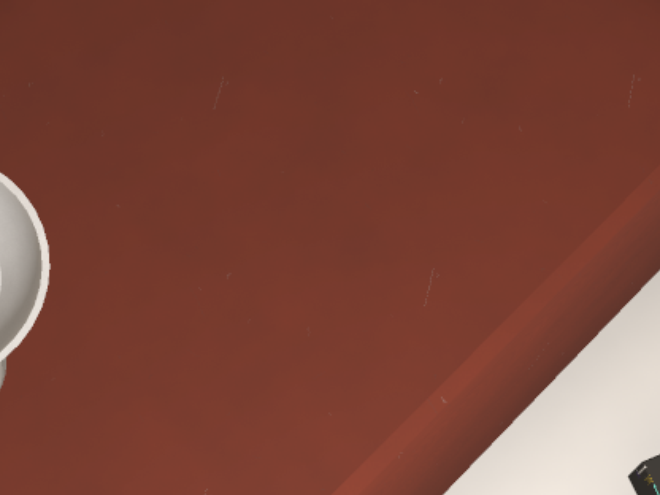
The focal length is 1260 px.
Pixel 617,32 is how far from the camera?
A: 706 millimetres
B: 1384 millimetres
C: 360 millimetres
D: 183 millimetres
A
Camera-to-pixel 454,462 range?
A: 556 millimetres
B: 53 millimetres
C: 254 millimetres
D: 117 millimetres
A
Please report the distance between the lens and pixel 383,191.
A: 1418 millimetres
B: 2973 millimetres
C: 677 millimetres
C
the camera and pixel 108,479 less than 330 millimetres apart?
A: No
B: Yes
A
